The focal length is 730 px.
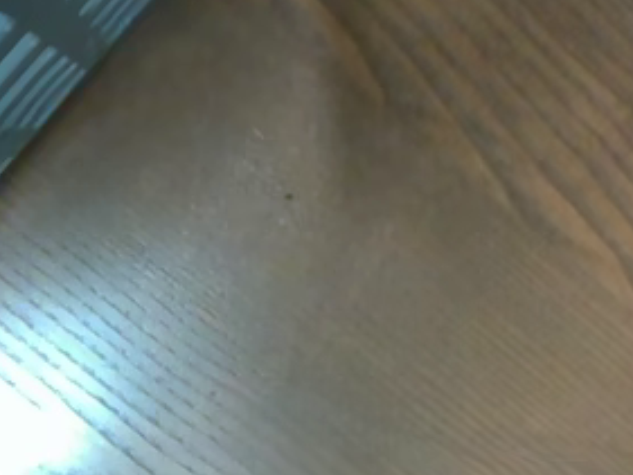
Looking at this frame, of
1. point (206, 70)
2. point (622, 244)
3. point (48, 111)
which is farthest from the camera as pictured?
point (622, 244)

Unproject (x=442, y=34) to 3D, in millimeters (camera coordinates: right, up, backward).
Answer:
(53, 84, -303)

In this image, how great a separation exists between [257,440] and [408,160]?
5.20 inches

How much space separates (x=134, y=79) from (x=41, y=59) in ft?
0.26

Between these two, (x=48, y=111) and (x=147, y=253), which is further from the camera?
(x=147, y=253)

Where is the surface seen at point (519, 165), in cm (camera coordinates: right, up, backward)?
(8.8, 3.1, -31.0)

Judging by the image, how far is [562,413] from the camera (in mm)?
320

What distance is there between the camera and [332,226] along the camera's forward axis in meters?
0.30

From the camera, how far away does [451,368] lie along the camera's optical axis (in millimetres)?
313

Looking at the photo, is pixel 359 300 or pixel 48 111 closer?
pixel 48 111

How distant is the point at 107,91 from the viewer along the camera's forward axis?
0.957ft

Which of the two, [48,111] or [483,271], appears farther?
[483,271]

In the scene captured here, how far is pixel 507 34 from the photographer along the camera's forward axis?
1.004 feet

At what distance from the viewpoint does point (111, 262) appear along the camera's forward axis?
296mm

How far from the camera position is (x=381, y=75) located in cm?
30.2

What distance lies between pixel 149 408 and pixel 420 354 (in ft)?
0.37

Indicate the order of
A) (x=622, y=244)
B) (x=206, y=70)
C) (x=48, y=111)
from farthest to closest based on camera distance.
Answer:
1. (x=622, y=244)
2. (x=206, y=70)
3. (x=48, y=111)

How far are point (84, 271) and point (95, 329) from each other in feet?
0.08

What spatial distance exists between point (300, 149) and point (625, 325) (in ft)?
0.55

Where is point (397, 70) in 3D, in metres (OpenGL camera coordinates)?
(0.034, 0.068, -0.302)

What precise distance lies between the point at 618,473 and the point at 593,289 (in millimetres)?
91

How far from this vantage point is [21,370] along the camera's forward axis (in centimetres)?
29.5

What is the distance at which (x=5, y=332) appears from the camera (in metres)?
0.29
